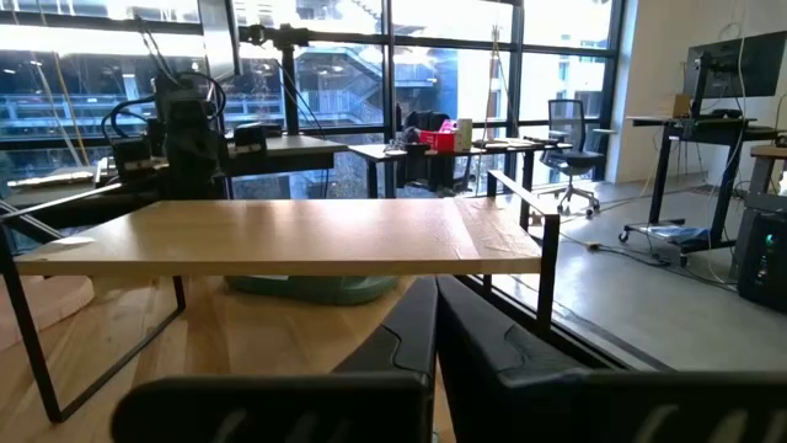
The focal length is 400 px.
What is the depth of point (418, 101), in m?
4.10
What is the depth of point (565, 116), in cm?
453.4
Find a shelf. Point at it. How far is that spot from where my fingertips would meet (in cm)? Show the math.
Where the fingertips would meet: pixel (438, 291), depth ~ 10.9 cm
Shelf: pixel (283, 234), depth ~ 35.6 cm
Ahead = object depth - fingertip depth = 35.6 - 10.9 = 24.7 cm
Right of the fingertips ~ -11.4 cm
Down from the fingertips ~ -0.8 cm
Straight-line distance = sqrt(ahead**2 + right**2 + down**2) = sqrt(24.7**2 + (-11.4)**2 + (-0.8)**2) = 27.2 cm
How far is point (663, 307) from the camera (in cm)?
232.1
